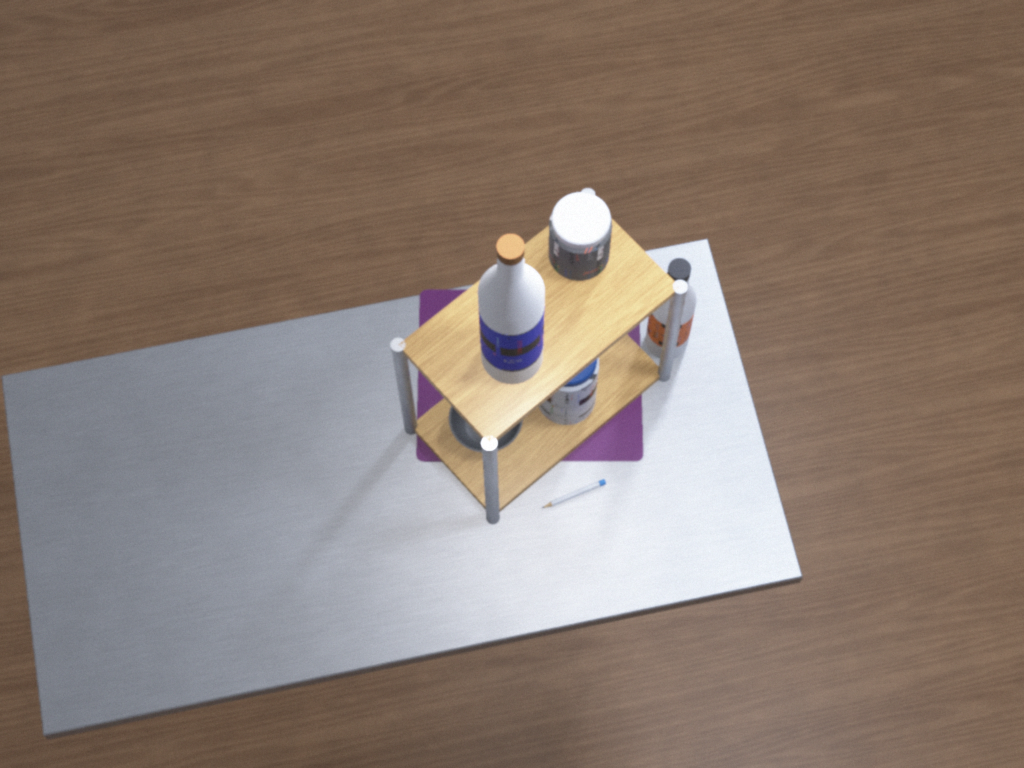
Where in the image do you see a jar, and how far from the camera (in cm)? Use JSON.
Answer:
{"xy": [579, 236], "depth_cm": 221.8}

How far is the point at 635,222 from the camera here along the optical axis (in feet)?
12.002

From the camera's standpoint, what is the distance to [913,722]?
3283 mm

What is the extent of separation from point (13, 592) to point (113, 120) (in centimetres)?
99.0

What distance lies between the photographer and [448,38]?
150.38 inches

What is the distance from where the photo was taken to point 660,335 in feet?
8.257

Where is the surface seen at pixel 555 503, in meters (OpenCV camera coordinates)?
(0.059, 0.161, 2.499)

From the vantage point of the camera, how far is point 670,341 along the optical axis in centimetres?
244.2

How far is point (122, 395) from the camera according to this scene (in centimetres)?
256.9

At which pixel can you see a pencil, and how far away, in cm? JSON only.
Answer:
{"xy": [575, 493], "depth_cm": 250.4}

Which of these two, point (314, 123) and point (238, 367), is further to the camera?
point (314, 123)

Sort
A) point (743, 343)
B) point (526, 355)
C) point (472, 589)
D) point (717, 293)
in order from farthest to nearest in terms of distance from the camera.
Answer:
point (743, 343)
point (717, 293)
point (472, 589)
point (526, 355)

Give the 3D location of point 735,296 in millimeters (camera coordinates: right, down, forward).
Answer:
(433, -170, 3597)

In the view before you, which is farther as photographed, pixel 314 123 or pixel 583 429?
pixel 314 123

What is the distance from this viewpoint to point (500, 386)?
225.7cm

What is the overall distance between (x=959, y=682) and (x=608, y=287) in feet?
4.512

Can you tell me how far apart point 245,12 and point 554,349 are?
1834mm

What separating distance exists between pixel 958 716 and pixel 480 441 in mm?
1241

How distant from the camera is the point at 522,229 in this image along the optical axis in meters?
3.654
